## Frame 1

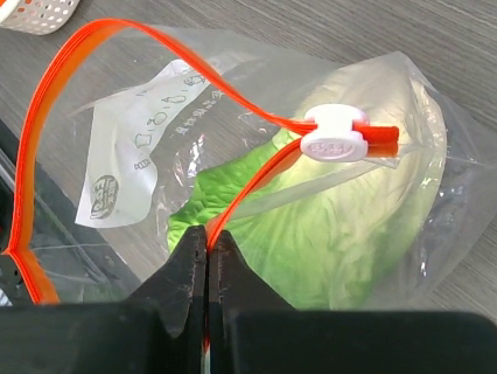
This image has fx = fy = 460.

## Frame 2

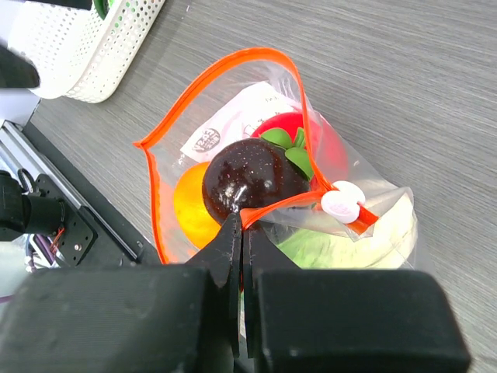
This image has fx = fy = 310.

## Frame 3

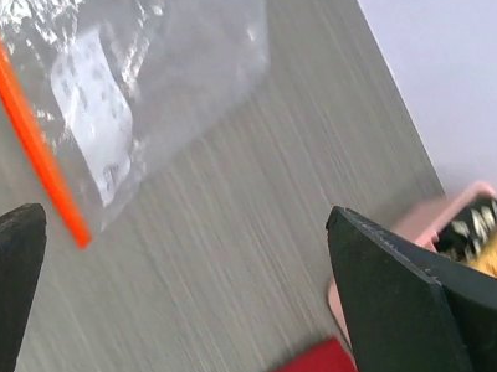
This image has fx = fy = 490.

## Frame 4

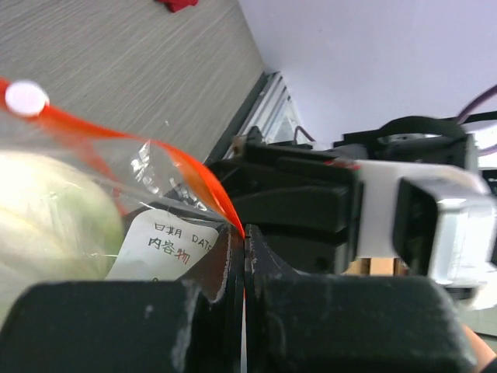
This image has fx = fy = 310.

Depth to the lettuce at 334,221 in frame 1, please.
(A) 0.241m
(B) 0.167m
A
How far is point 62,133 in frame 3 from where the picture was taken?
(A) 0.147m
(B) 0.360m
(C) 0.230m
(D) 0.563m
B
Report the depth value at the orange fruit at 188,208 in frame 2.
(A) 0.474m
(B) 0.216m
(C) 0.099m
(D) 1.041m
B
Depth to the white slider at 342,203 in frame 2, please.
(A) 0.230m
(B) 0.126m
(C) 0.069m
B
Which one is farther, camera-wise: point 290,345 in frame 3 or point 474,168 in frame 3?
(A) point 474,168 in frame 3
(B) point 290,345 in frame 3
A
